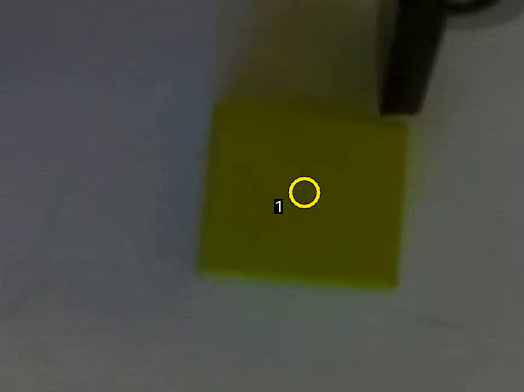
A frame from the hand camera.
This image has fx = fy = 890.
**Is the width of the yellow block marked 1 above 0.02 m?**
Yep.

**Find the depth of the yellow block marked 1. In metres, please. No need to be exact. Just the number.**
0.14

